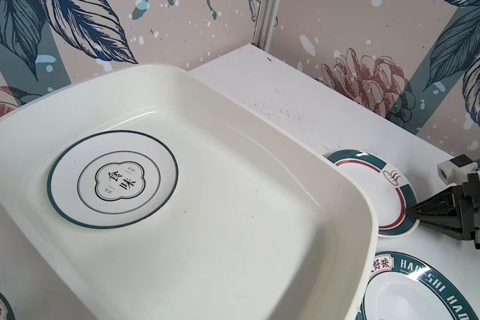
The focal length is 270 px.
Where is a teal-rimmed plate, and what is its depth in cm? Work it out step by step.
Pixel: (377, 177)
Opposite edges: (355, 150), (409, 232)
Apparent size = √((409 - 355)² + (232 - 150)²) = 98 px
Actual size ≈ 18.3 cm
Depth = focal length × actual size / apparent size = 270 × 18.3 / 98 = 50.4 cm
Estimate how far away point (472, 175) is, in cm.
41.1
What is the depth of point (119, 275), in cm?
33.6
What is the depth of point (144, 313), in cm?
31.5
